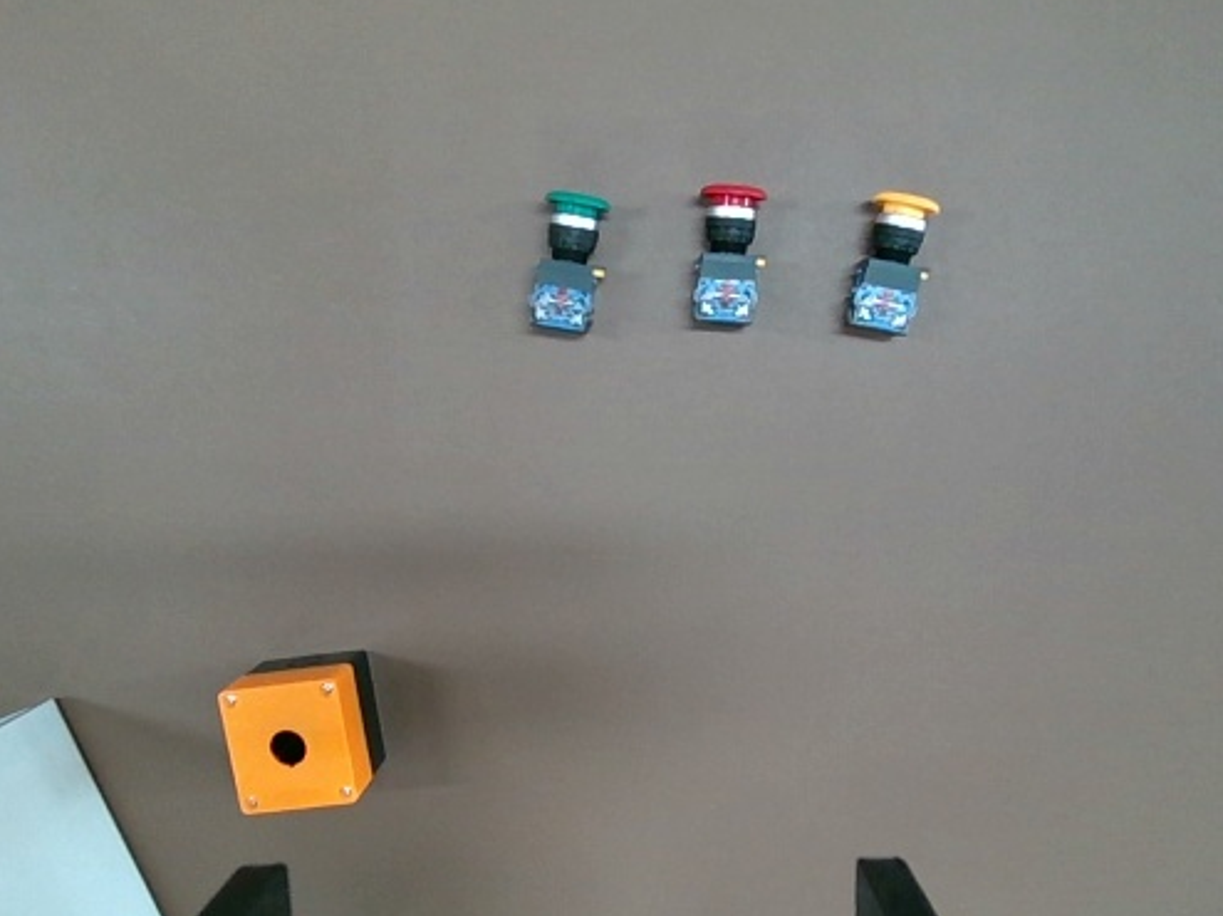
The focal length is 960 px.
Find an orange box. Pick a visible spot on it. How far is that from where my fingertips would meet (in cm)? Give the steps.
Where the fingertips would meet: at (573, 877), depth ≈ 16.4 cm
Orange box: at (303, 736), depth ≈ 56.0 cm
Forward = object depth − fingertip depth = 56.0 − 16.4 = 39.6 cm
Right of the fingertips ≈ -18.5 cm
Down from the fingertips ≈ 6.2 cm
Distance = √(forward² + right² + down²) = √(39.6² + (-18.5)² + 6.2²) = 44.1 cm
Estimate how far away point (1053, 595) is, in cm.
60.7
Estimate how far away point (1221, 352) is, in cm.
58.0
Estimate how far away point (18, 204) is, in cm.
57.6
